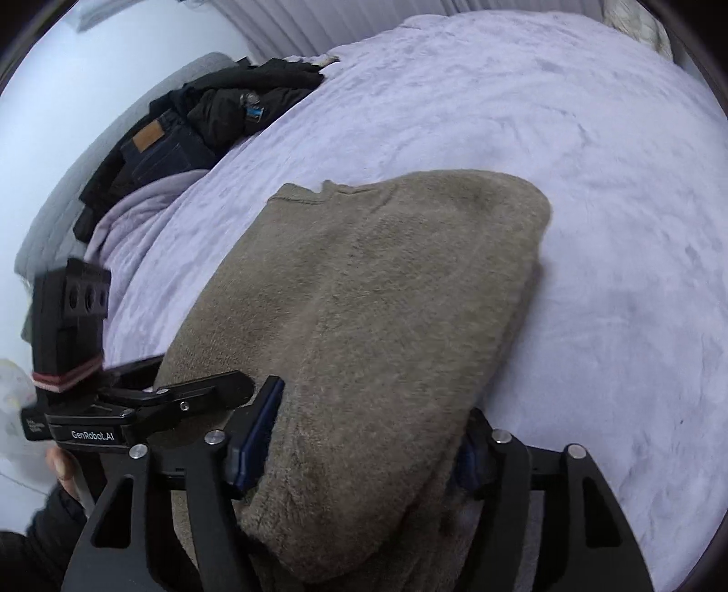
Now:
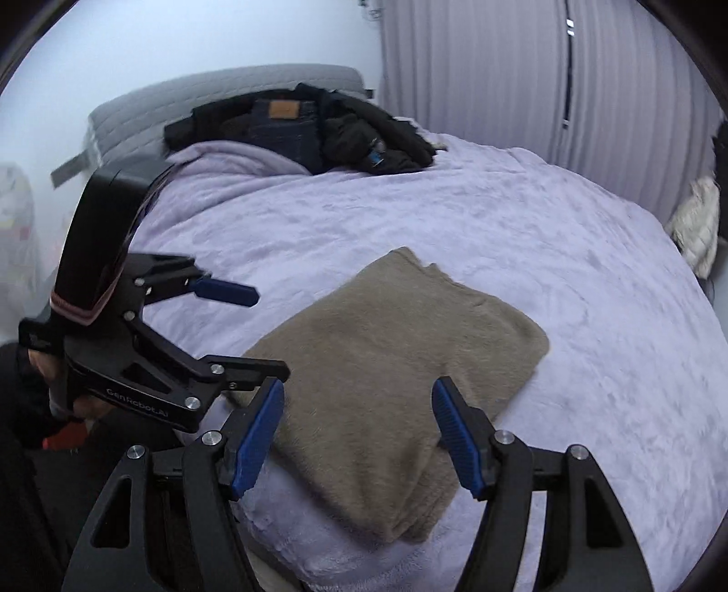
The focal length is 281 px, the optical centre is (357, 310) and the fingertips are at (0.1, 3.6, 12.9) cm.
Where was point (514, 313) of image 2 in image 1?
[453, 179]
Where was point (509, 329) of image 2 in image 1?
[450, 215]
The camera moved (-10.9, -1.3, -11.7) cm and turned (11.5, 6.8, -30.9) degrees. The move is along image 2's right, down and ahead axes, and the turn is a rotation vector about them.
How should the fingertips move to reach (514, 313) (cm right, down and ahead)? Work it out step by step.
Same point in image 1: (453, 179)
Lens distortion: too large to triangulate
Estimated depth ≈ 27.0 cm
Right of the camera ≈ 17.1 cm
Down from the camera ≈ 0.3 cm
From the fingertips = (right, down, depth) − fingertips = (17.1, 0.3, 27.0) − (0.1, 3.6, 12.9) = (17.0, -3.3, 14.1) cm
Between the fingers? no
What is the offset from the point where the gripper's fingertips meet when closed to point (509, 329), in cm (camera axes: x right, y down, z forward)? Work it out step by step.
Same point in image 1: (450, 215)
Lens distortion: too large to triangulate
Estimated depth ≈ 24.9 cm
Right of the camera ≈ 15.1 cm
Down from the camera ≈ 1.8 cm
From the fingertips = (right, down, depth) − fingertips = (15.1, 1.8, 24.9) − (0.1, 3.6, 12.9) = (15.0, -1.8, 12.0) cm
Between the fingers? no
